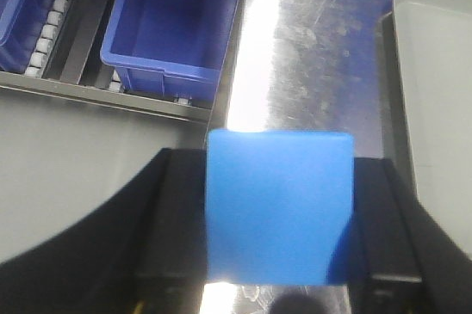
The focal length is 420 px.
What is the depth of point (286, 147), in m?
0.097
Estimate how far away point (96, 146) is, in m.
1.094
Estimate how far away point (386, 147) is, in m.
0.320
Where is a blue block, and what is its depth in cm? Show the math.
Pixel: (279, 186)
Opposite edges: (277, 284), (280, 132)
Span in pixels = sqrt((280 - 277)^2 + (284 - 132)^2) = 152 px
Physical span: about 3.4 cm
Depth = focal length * physical span / span in pixels = 420 * 3.4 / 152 = 9.4 cm
